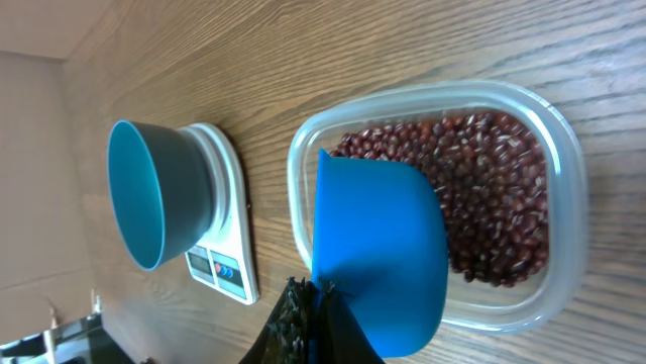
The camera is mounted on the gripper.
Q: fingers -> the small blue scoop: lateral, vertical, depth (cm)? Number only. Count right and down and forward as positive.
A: [2.0, -0.3, 1.6]
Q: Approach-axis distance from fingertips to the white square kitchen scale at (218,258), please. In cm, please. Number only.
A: 26.8
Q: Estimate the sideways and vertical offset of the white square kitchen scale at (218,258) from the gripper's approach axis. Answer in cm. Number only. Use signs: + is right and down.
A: [-13.3, 19.4]
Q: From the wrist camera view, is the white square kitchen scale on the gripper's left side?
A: yes
